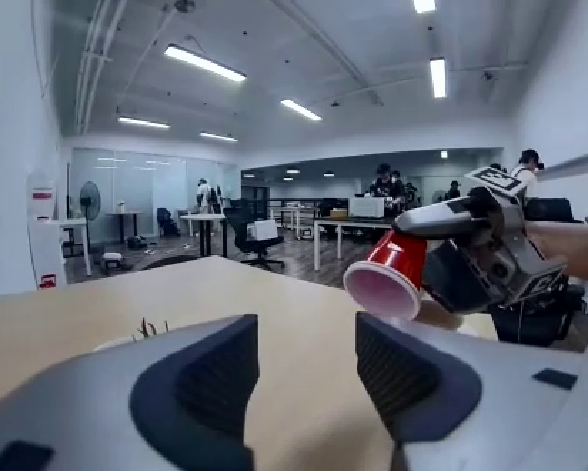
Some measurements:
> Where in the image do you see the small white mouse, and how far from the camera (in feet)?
I don't see the small white mouse anywhere in the frame.
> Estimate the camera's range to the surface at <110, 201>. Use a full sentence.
The distance from the camera to the surface at <110, 201> comes out to 13.6 feet.
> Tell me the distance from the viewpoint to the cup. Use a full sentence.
By my estimate, the cup is 0.5 feet from the camera.
